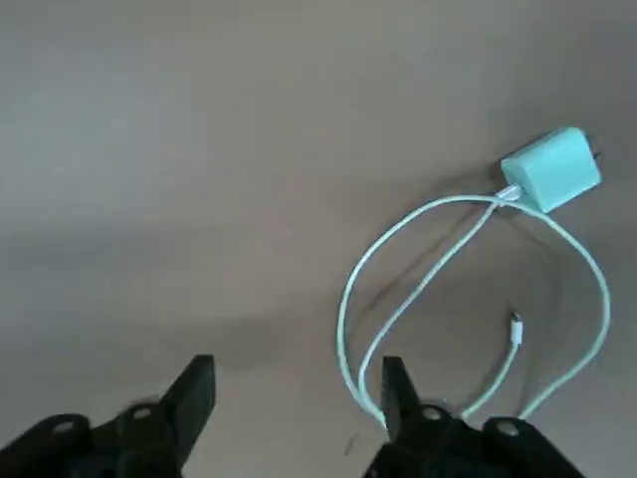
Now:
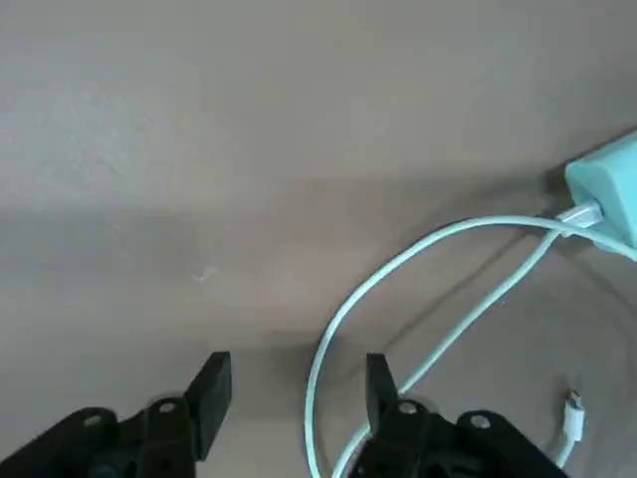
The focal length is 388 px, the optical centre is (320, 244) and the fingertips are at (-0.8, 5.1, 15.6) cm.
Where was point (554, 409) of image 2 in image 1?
[505, 324]
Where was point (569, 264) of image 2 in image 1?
[507, 225]
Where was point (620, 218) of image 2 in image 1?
[533, 194]
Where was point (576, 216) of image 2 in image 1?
[507, 193]
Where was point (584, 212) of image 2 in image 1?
[512, 190]
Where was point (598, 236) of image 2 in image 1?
[521, 205]
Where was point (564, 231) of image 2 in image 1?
[500, 203]
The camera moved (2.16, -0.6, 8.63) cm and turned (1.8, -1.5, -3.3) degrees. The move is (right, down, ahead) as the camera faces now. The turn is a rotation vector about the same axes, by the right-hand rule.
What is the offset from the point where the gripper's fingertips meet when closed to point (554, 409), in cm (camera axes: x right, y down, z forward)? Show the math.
In image 1: (505, 324)
Lens distortion: small
Without the rotation = (505, 324) rotated by (-1.8, 1.5, 3.3) degrees = (514, 349)
Shift in y = 349 − 409 = -60 px
Pixels from centre = 349 − 244 = 105 px
Depth = (focal length × move down − pixels from centre × move ahead) / shift = (388 × (-0.6) − 105 × 8.63) / (-60) = (-232.8 − 906.15) / (-60) = -1138.95 / (-60) = 19.0 cm
Right of the camera ≈ 11.7 cm
Down from the camera ≈ 8.2 cm
From the fingertips = (right, down, depth) − fingertips = (11.7, 8.2, 19.0) − (-0.8, 5.1, 15.6) = (12.5, 3.1, 3.4) cm
Between the fingers? no
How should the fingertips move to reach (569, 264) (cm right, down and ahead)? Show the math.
In image 1: (507, 225)
Lens distortion: small
Without the rotation = (507, 225) rotated by (-1.8, 1.5, 3.3) degrees = (520, 248)
Shift in x = 520 − 569 = -49 px
Pixels from centre = 520 − 320 = 200 px
Depth = (focal length × move right − pixels from centre × move ahead) / shift = (388 × 2.16 − 200 × 8.63) / (-49) = (838.08 − 1726) / (-49) = -887.92 / (-49) = 18.1 cm
Right of the camera ≈ 11.8 cm
Down from the camera ≈ 0.9 cm
From the fingertips = (right, down, depth) − fingertips = (11.8, 0.9, 18.1) − (-0.8, 5.1, 15.6) = (12.6, -4.2, 2.5) cm
Between the fingers? no
